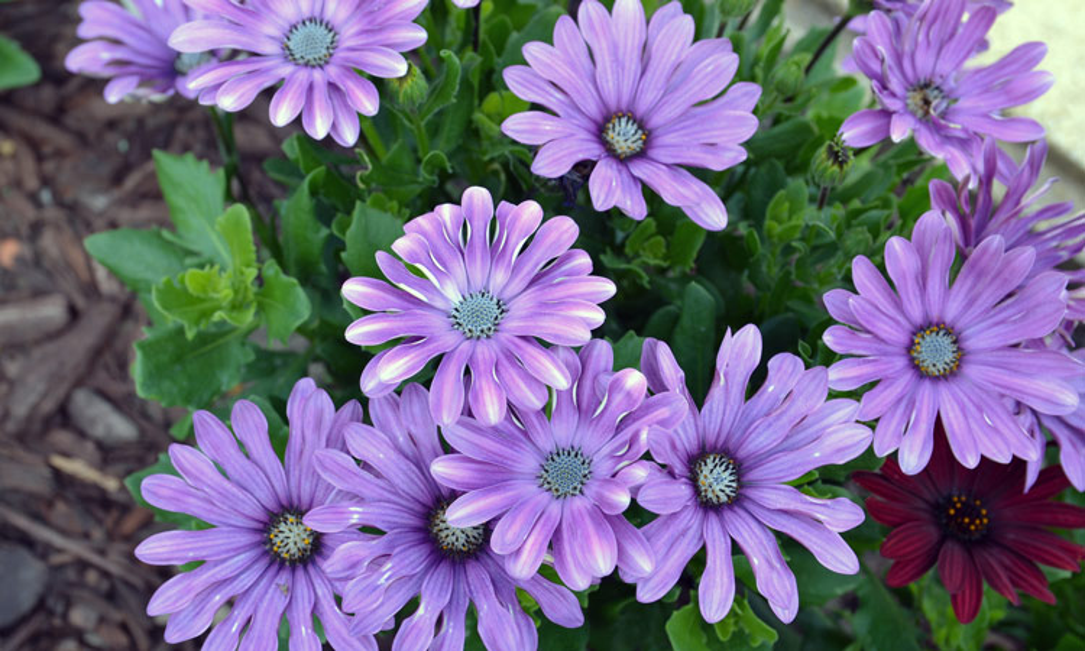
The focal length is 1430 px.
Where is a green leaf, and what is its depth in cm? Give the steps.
Pixel: (190, 365)
Opposite edges: (132, 375), (252, 353)
Size in the image = sqrt((252 - 132)^2 + (375 - 353)^2) = 122 px
True size: about 3.2 cm
Depth = focal length * true size / size in the image = 1430 * 3.2 / 122 = 37.5 cm
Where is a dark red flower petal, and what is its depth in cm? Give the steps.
Pixel: (896, 512)
Opposite edges: (867, 509), (932, 515)
Size in the image = sqrt((932 - 867)^2 + (515 - 509)^2) = 65 px
True size: about 1.6 cm
Depth = focal length * true size / size in the image = 1430 * 1.6 / 65 = 35.2 cm
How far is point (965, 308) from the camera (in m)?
0.332
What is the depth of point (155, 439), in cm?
51.1
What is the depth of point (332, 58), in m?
0.336
